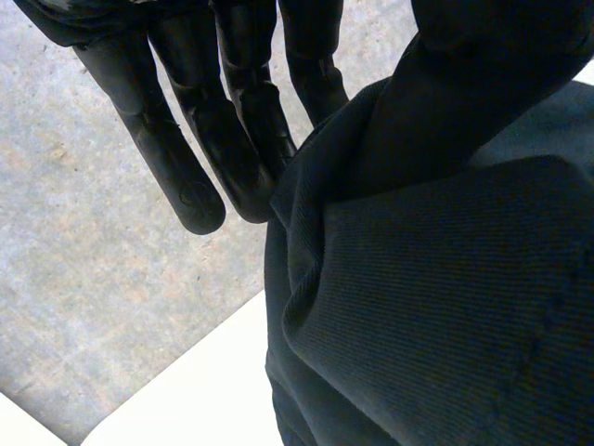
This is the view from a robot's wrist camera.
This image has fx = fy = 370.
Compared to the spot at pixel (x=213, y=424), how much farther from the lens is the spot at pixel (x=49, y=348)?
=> 15.3 centimeters.
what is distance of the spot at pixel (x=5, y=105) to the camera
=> 55.0 centimeters.
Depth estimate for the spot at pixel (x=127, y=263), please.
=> 64.0 centimeters.
